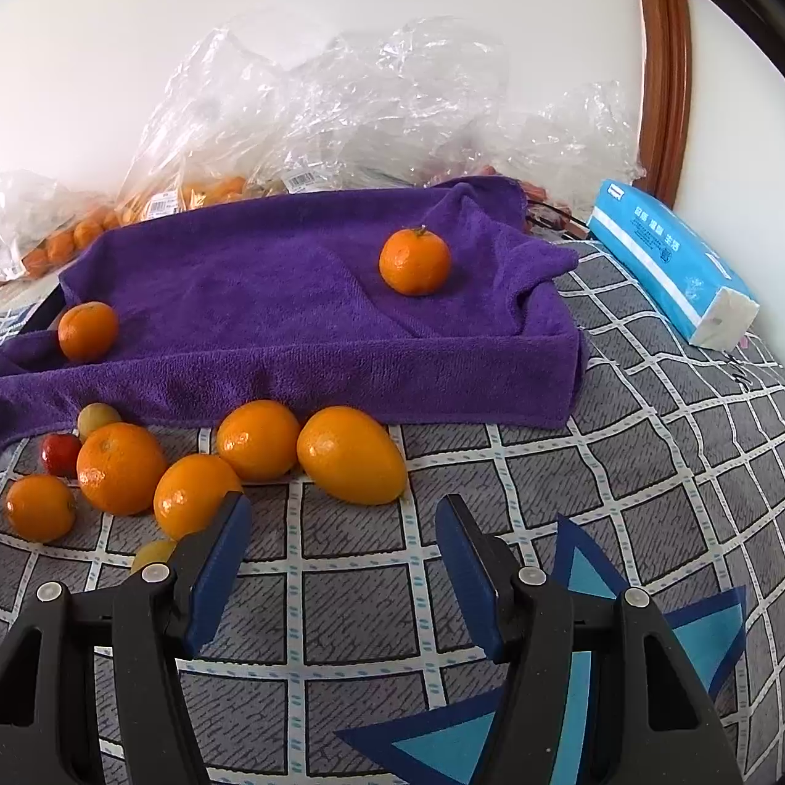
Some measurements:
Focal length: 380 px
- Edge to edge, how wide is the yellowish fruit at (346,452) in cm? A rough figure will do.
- 4 centimeters.
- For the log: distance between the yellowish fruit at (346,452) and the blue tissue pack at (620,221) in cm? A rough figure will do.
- 29 centimeters.
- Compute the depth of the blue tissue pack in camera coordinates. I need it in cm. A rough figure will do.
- 22 centimeters.
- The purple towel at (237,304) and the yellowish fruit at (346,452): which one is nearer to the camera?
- The yellowish fruit.
